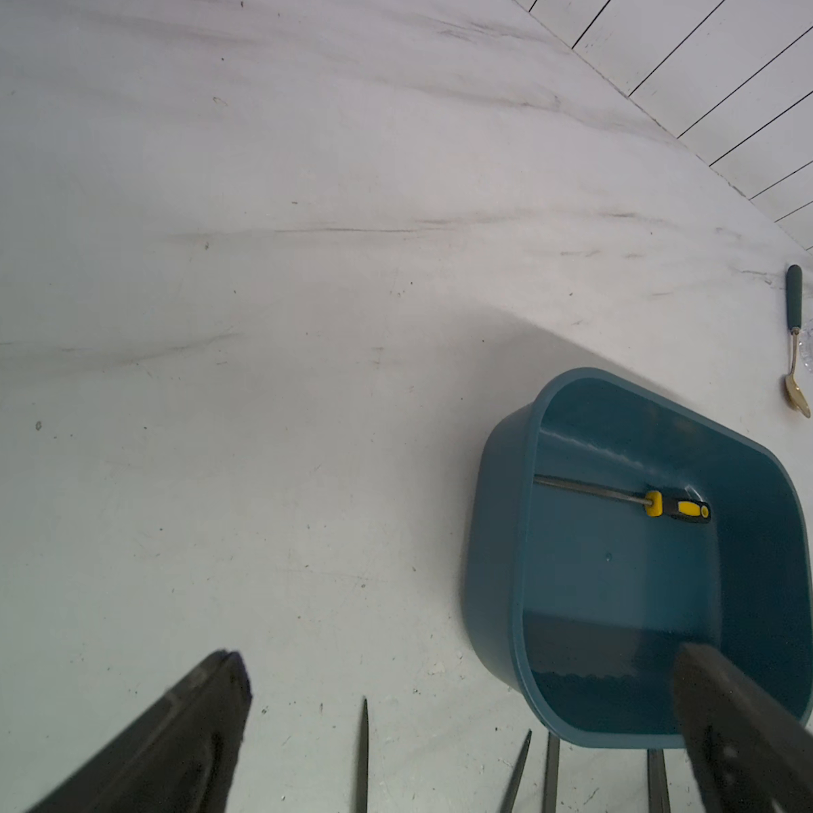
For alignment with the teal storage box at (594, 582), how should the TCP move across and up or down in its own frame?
You'd move 3.8 inches to the right and 5.5 inches down.
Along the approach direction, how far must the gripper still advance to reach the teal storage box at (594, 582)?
Around 6.0 inches to go.
